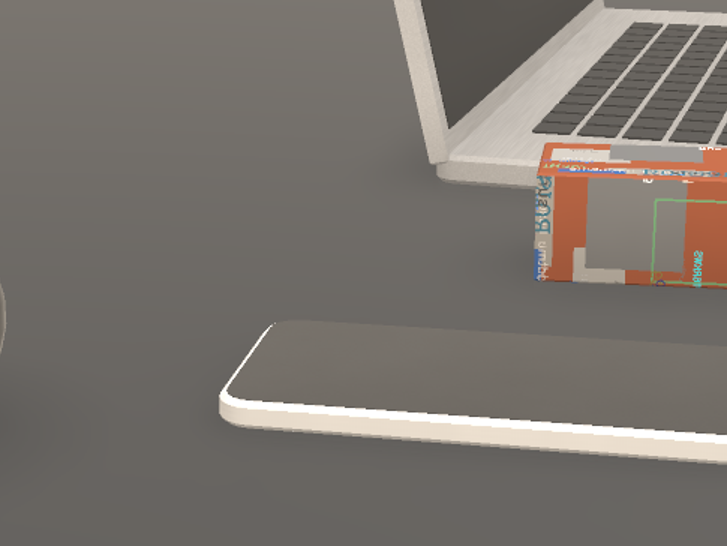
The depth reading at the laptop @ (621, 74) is 908 mm.
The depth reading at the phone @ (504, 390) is 523 mm.
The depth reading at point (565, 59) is 944 mm.
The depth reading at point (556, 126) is 802 mm.
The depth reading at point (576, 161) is 646 mm.
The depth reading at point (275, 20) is 1123 mm.
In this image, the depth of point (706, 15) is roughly 1058 mm.
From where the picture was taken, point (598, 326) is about 599 mm away.
